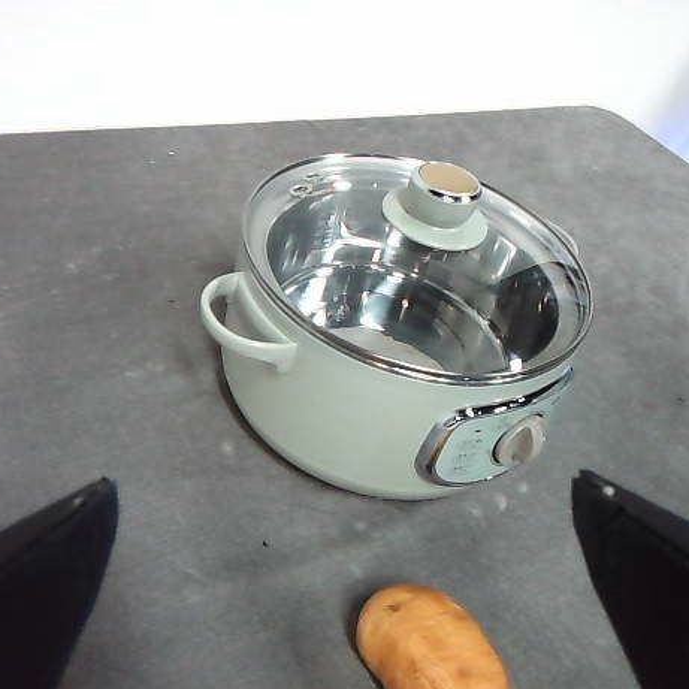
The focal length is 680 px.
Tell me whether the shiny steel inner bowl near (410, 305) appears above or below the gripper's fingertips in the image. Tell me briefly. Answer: In the image, the shiny steel inner bowl near (410, 305) is above the gripper's fingertips.
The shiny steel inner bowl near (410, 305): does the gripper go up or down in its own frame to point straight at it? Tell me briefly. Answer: Shift down.
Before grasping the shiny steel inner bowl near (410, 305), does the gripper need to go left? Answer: no
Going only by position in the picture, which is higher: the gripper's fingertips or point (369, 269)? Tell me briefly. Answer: Point (369, 269) is higher in the picture.
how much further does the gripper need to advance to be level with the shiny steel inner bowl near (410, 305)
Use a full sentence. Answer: The along-axis distance from the fingertips to the shiny steel inner bowl near (410, 305) works out to 0.427 meters.
